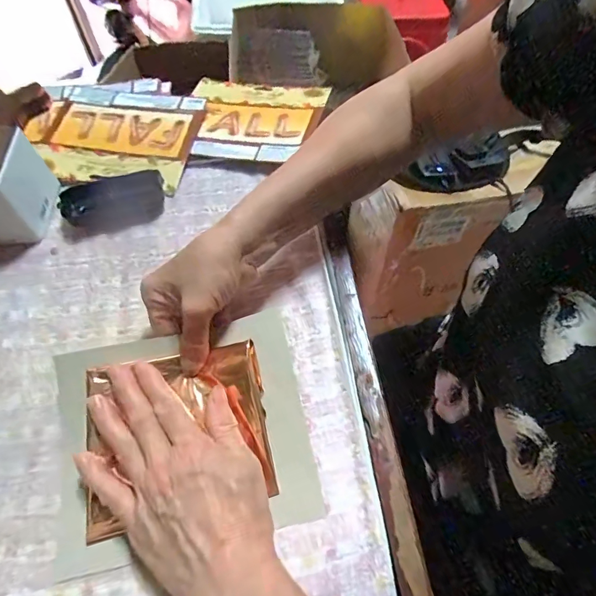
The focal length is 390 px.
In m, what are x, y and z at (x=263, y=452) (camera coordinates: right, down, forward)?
(-0.027, 0.123, 0.308)

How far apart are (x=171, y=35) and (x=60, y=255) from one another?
1.526 m

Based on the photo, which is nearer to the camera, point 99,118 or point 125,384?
point 125,384

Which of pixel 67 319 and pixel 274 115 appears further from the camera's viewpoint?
pixel 274 115

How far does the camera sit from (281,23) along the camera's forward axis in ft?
3.674

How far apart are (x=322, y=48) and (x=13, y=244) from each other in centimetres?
113.9

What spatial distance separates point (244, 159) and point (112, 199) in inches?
6.21

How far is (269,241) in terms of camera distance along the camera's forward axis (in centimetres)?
33.6

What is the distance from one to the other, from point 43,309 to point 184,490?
0.246 m

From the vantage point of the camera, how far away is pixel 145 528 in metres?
0.254

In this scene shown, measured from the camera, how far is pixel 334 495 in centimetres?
29.2

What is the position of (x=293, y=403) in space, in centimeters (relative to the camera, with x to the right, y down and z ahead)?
(-0.5, 10.8, 39.5)

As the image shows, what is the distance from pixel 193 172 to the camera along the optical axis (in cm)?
47.1

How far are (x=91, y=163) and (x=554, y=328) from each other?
0.501m

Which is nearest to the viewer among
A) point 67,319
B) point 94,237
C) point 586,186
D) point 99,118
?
point 586,186

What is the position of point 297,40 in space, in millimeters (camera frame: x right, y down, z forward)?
(-1, -767, 1157)

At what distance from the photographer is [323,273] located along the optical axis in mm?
391

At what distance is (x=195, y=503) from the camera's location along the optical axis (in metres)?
0.246

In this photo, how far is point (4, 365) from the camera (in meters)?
0.353

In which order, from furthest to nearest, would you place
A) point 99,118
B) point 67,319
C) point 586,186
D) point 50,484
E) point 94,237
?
point 99,118, point 94,237, point 67,319, point 50,484, point 586,186

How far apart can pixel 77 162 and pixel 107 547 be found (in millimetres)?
415

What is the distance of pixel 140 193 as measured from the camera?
0.439 meters

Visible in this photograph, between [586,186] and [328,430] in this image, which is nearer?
[586,186]
